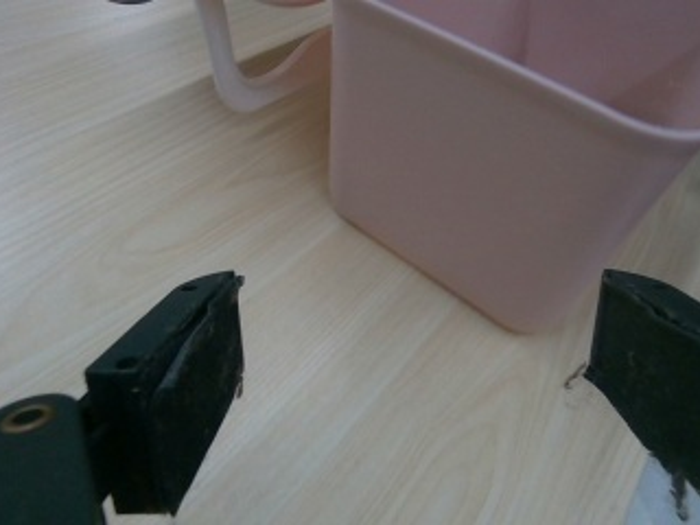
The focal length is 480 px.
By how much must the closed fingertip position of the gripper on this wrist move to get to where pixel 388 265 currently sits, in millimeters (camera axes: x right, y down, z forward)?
(4, -6, 147)

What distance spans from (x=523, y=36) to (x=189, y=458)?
367mm

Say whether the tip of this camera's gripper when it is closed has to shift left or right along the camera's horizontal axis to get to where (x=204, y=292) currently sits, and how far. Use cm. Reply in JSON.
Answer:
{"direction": "left", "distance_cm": 4.4}

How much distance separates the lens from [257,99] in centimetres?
33.1

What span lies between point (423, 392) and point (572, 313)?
98 mm

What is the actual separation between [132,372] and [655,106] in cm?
36.3

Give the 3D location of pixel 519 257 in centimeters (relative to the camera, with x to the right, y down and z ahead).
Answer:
(7.5, -0.2, 20.5)

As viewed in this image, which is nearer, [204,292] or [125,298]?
[204,292]

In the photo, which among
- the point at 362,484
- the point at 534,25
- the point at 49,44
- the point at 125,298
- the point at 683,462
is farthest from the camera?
the point at 49,44

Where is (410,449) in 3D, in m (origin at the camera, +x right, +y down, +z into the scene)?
(0.026, 0.078, 0.198)

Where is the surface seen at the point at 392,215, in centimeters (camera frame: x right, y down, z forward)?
(2.2, -2.4, 24.5)

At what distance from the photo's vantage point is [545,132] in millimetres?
162

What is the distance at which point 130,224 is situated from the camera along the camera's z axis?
264 millimetres

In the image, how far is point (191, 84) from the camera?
1.157ft

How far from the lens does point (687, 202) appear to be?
31.4 cm

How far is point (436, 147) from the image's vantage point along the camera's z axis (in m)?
0.20

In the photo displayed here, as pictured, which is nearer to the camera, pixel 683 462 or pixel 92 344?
pixel 683 462

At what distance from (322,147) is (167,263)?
0.13 metres

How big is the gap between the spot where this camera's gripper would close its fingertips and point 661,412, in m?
0.05

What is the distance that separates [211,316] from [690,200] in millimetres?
354

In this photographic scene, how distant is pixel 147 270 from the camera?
245 mm

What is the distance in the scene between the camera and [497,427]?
20.6 centimetres

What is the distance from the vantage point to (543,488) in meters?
0.19

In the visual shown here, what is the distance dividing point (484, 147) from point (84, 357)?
0.19 meters

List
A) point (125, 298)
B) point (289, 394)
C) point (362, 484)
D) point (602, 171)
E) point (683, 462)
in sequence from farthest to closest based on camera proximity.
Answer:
1. point (125, 298)
2. point (289, 394)
3. point (362, 484)
4. point (602, 171)
5. point (683, 462)

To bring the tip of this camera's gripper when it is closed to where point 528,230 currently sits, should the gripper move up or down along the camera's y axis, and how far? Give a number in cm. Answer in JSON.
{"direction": "up", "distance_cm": 2.1}

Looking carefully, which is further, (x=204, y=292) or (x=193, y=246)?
(x=193, y=246)
